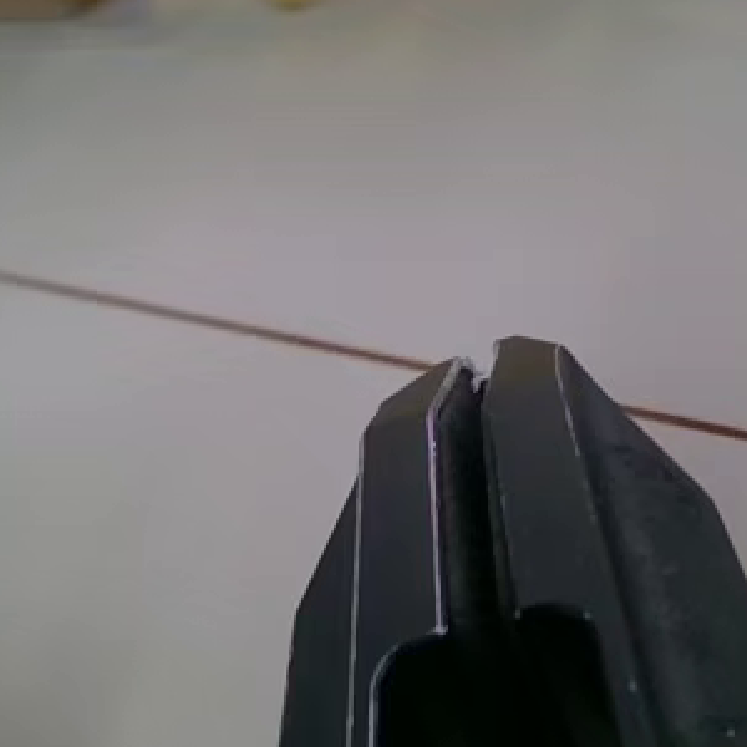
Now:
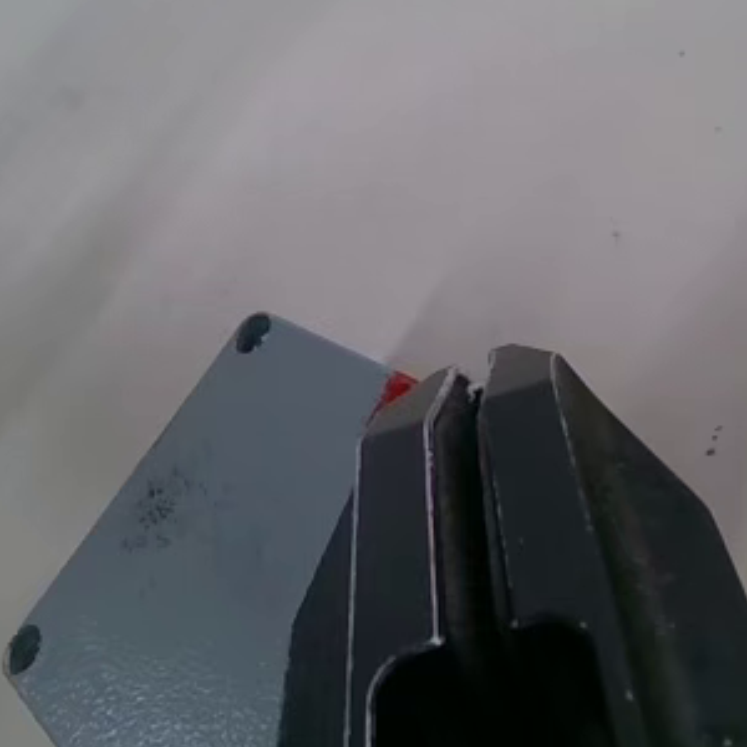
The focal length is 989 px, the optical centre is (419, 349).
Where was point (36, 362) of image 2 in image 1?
out of view
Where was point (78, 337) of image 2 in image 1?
out of view
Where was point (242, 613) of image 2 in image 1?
out of view
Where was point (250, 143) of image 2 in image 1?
out of view
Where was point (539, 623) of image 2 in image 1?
on the gripper
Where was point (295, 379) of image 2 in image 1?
out of view
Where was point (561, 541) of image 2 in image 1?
on the gripper
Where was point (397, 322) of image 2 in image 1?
out of view
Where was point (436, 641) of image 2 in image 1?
on the gripper
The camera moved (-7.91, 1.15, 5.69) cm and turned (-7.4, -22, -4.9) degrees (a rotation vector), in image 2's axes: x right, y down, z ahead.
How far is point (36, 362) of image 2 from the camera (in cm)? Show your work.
Match in image 1: out of view, so can't triangulate
Estimated depth ≈ 26.9 cm
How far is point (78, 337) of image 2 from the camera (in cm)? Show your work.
Match in image 1: out of view, so can't triangulate
Estimated depth ≈ 26.5 cm
